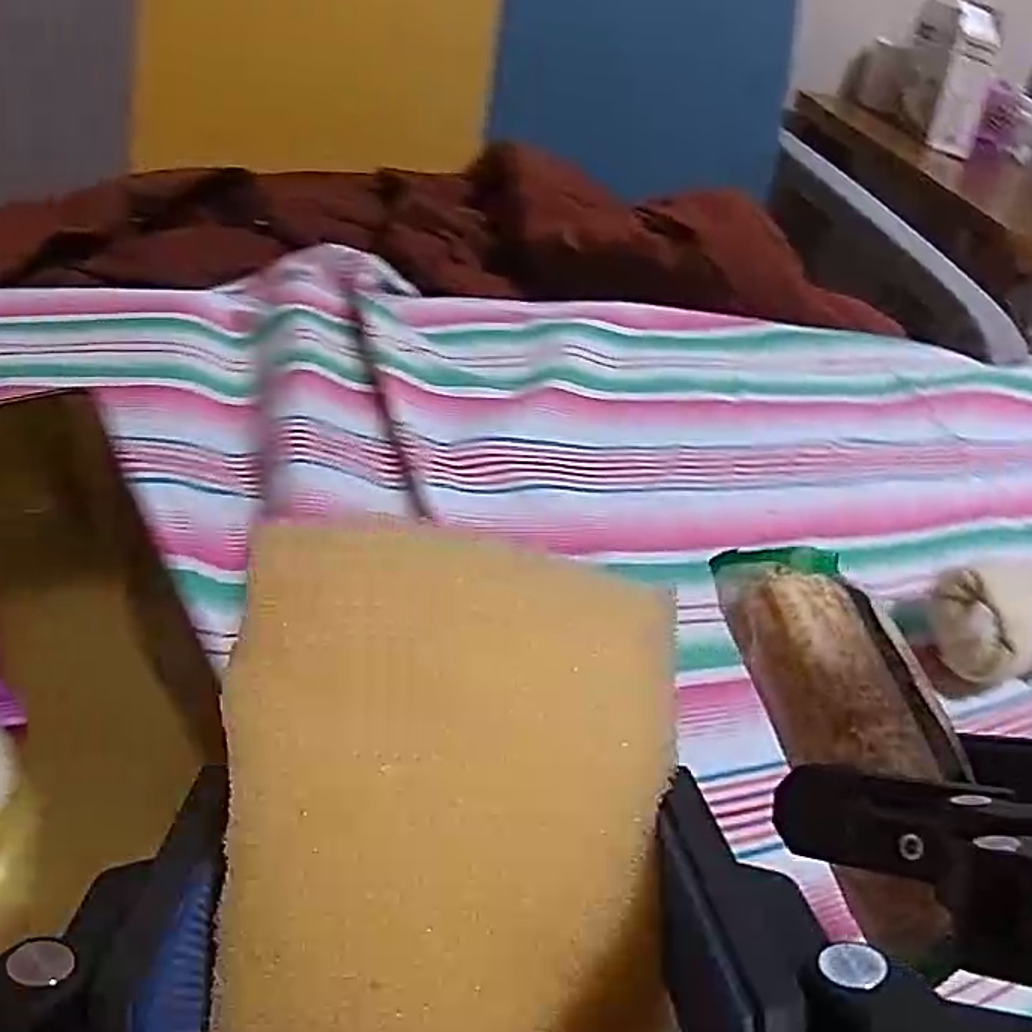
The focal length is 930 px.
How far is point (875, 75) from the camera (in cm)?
120.1
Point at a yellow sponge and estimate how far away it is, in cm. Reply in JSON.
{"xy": [449, 712], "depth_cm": 10.7}
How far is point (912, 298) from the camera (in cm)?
80.6
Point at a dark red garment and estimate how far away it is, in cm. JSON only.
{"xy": [525, 224], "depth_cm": 73.3}
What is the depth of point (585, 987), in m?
0.097
